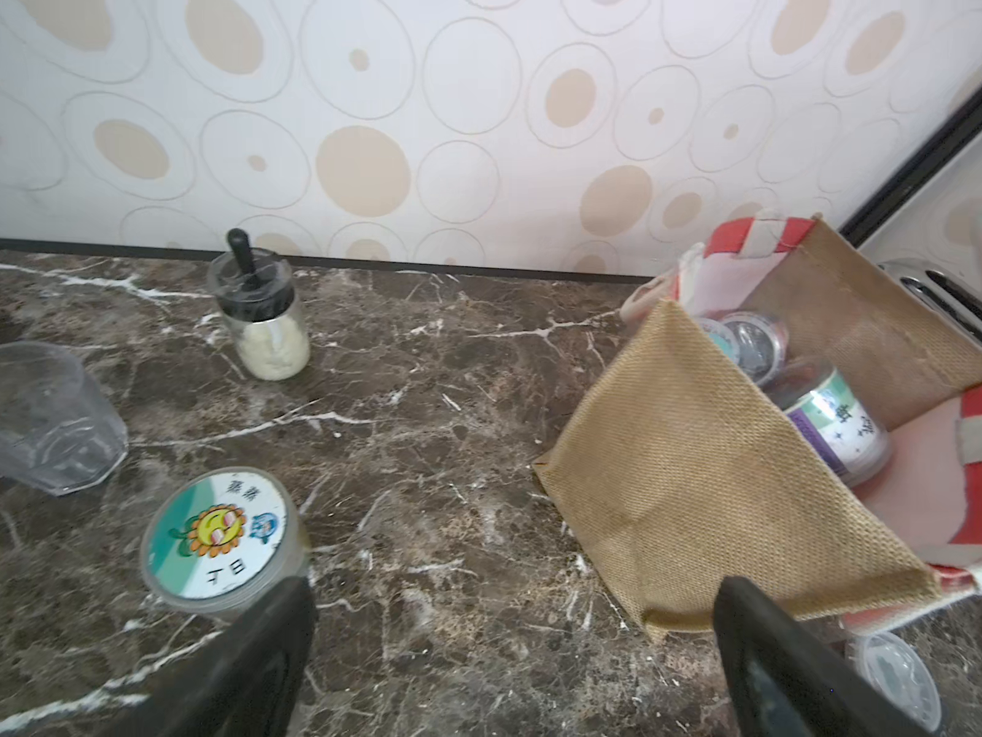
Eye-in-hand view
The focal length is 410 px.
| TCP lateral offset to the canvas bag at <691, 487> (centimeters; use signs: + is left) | -12.3 |
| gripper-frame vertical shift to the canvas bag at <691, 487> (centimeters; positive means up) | -10.9 |
